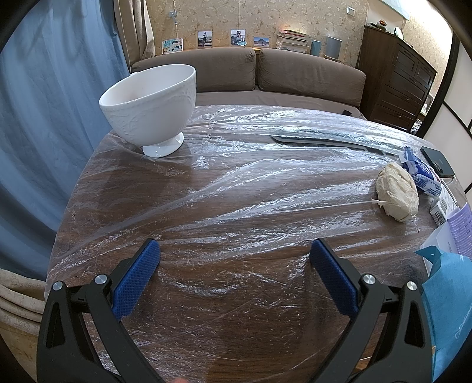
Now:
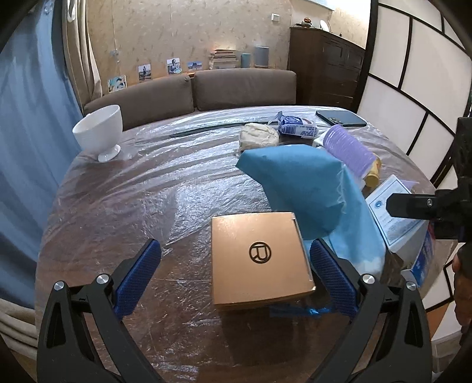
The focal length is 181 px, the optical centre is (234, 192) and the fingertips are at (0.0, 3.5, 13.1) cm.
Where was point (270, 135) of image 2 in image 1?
[414, 194]
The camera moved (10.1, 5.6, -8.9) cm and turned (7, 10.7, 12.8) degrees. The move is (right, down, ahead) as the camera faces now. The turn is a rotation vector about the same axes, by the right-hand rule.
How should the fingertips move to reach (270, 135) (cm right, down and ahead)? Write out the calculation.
Match in image 1: (414, 194)
Lens distortion: too large to triangulate
Estimated depth: about 23.8 cm
Right of the camera: about 4.9 cm
Down from the camera: about -7.8 cm
From the fingertips = (right, down, depth) - fingertips = (4.9, -7.8, 23.8) - (0.0, 3.5, 13.1) = (4.9, -11.3, 10.7) cm
Between the fingers? no
